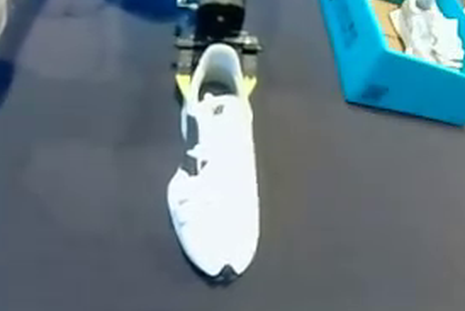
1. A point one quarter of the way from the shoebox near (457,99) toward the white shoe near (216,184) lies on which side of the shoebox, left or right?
left
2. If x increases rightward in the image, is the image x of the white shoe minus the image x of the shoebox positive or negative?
negative
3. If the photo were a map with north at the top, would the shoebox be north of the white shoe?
yes
